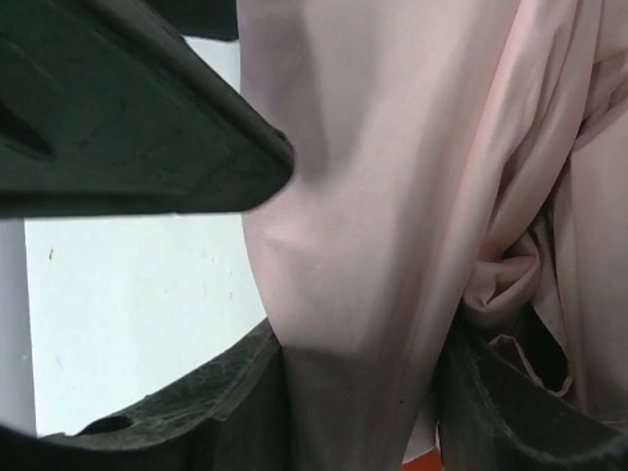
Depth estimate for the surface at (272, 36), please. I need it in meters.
Approximately 0.128 m.

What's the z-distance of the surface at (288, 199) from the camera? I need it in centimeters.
Close to 12.3 cm.

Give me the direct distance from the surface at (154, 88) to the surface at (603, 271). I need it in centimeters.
That's roughly 9.5 cm.

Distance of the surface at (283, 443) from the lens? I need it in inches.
Somewhere near 4.3 in.

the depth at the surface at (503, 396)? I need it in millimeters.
Close to 83 mm.

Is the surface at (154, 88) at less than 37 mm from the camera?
No

